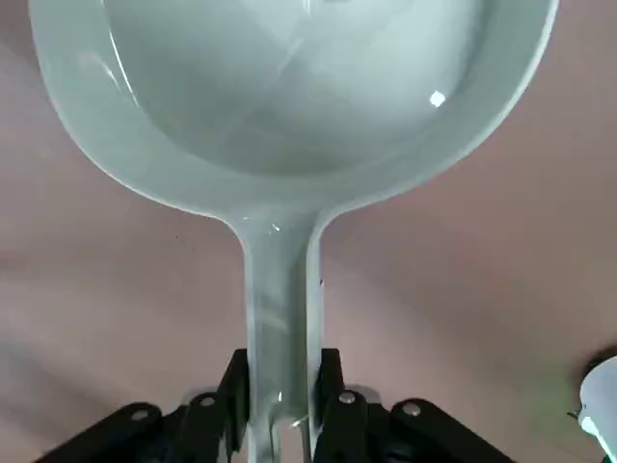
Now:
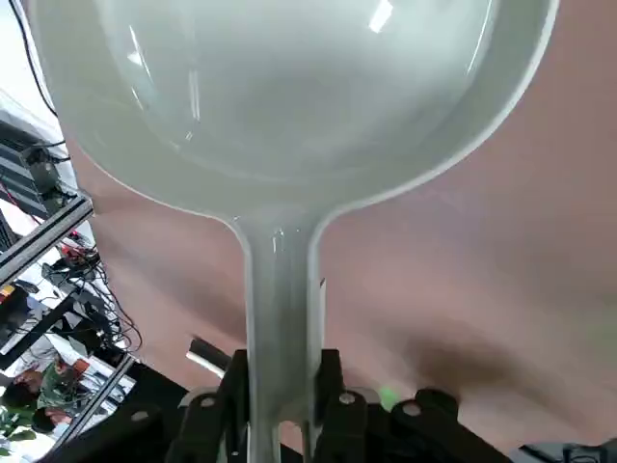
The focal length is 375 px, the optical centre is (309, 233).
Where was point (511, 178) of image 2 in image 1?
[474, 249]
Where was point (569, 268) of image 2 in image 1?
[518, 343]
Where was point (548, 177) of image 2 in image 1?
[507, 250]
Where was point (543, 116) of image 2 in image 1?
[507, 191]
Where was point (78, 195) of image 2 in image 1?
out of view
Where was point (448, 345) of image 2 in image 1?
hidden
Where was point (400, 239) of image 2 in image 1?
[355, 313]
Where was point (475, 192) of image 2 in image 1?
[440, 262]
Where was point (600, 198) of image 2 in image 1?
[548, 271]
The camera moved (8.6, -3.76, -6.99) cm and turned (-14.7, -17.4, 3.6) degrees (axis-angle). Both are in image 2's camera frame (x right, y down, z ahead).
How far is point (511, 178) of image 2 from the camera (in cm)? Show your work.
Same point in image 1: (474, 249)
Lens distortion: small
With the camera's turn undone = (474, 249) rotated by (14.7, 17.4, -3.6) degrees = (643, 126)
Shift in x = 643 - 511 = 132 px
Pixels from centre = 643 - 309 = 334 px
Depth = (focal length · move right - pixels from centre · move ahead) / shift = (375 · 8.6 - 334 · (-6.99)) / 132 = (3225 - (-2334.66)) / 132 = 5559.66 / 132 = 42.1 cm
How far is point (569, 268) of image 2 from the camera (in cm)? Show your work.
Same point in image 1: (518, 343)
Lens distortion: small
With the camera's turn undone = (518, 343) rotated by (14.7, 17.4, -3.6) degrees = (695, 238)
Shift in x = 695 - 569 = 126 px
Pixels from centre = 695 - 309 = 386 px
Depth = (focal length · move right - pixels from centre · move ahead) / shift = (375 · 8.6 - 386 · (-6.99)) / 126 = (3225 - (-2698.14)) / 126 = 5923.14 / 126 = 47.0 cm
